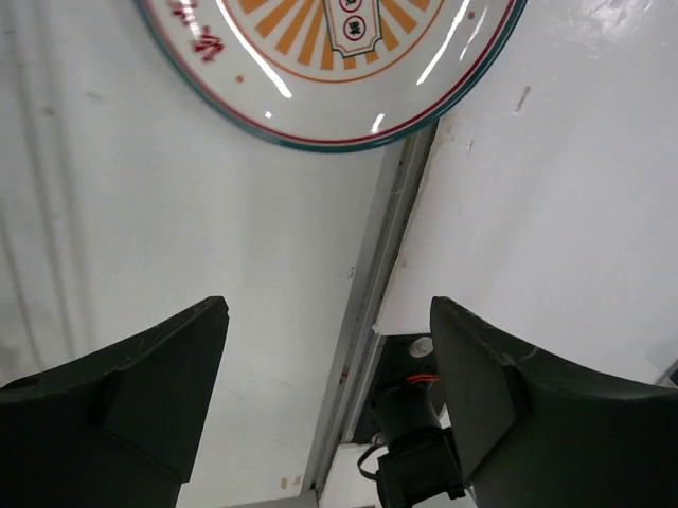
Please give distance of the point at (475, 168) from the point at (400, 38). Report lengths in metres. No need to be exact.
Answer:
0.12 m
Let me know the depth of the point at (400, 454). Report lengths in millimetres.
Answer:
381 mm
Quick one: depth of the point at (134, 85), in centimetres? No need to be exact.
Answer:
22 cm
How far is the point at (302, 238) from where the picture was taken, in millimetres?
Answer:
317 mm
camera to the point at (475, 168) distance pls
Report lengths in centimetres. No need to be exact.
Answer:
31 cm
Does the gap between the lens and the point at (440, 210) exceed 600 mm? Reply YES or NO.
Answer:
NO
